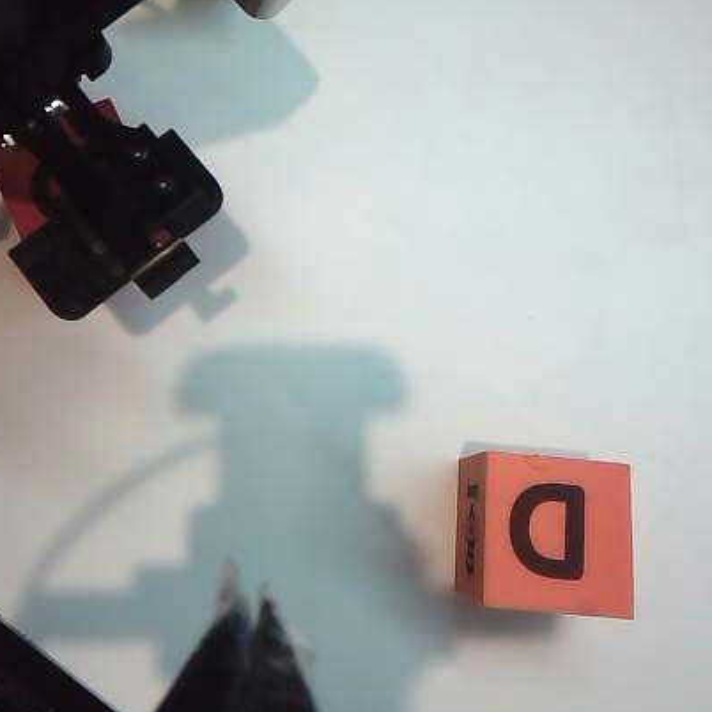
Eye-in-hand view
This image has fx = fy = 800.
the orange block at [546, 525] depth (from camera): 27.3 cm.
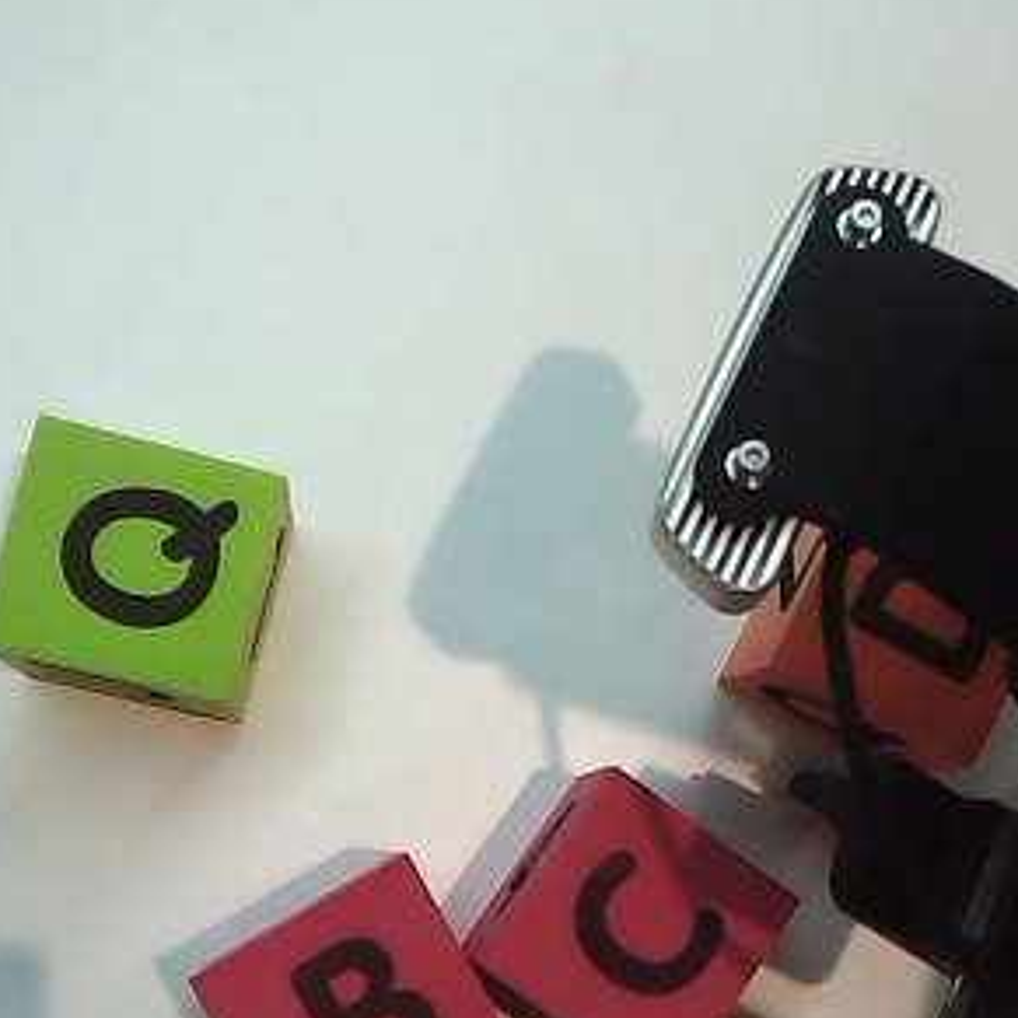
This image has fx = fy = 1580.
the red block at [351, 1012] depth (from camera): 32.1 cm.
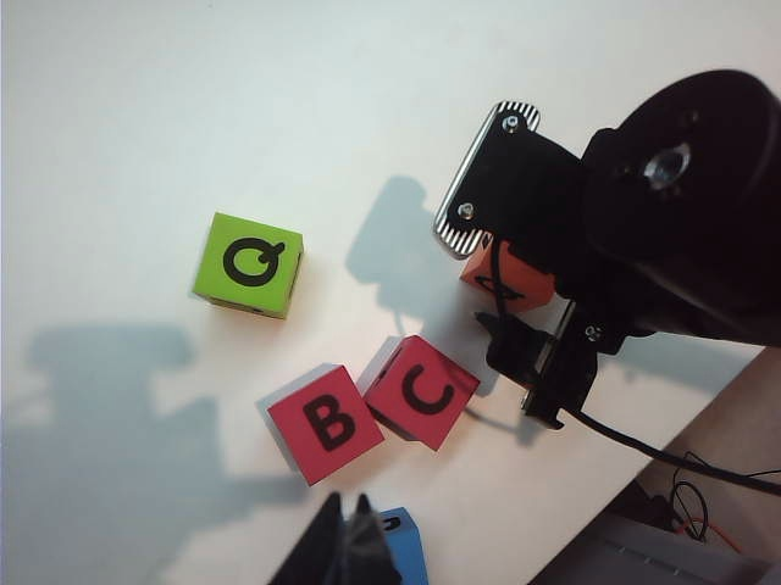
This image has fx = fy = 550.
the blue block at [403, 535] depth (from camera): 31.8 cm.
